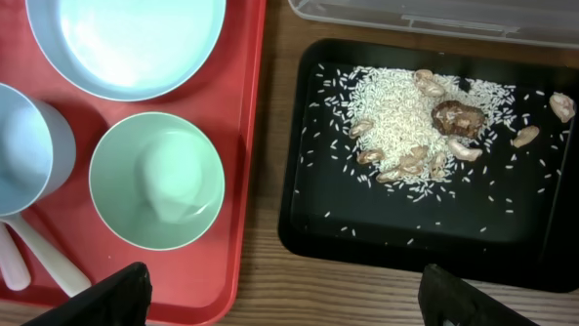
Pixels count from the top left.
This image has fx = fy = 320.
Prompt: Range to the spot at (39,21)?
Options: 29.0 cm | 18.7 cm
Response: 29.0 cm

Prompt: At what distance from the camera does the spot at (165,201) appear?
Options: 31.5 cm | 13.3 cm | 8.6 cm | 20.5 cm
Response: 31.5 cm

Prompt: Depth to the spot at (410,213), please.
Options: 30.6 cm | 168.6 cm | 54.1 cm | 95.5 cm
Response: 30.6 cm

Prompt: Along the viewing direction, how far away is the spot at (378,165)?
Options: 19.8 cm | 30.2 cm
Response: 30.2 cm

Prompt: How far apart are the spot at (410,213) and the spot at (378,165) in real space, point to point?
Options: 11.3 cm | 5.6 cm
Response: 5.6 cm

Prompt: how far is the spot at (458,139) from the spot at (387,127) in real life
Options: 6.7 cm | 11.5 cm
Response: 6.7 cm

